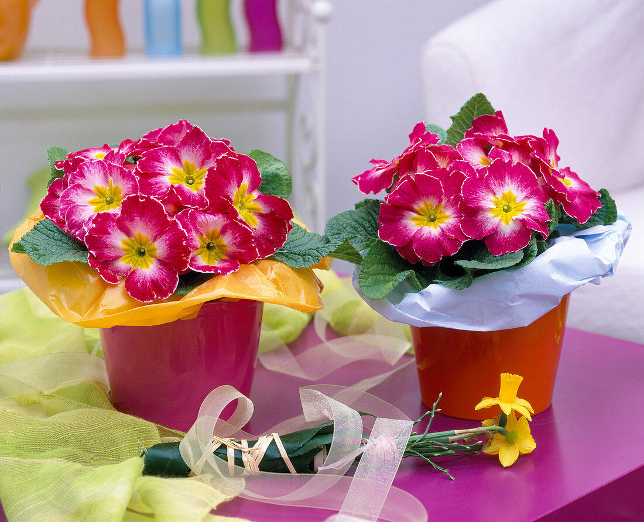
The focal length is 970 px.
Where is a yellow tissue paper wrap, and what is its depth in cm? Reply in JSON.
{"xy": [122, 309], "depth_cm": 59.0}
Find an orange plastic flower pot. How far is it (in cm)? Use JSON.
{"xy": [486, 361], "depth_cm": 64.6}
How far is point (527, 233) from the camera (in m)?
0.60
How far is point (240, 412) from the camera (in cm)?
65.0
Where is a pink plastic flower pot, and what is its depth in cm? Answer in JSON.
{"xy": [181, 361], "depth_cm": 63.8}
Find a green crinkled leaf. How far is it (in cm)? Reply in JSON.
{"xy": [270, 460], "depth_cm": 60.3}
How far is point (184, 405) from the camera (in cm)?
65.5
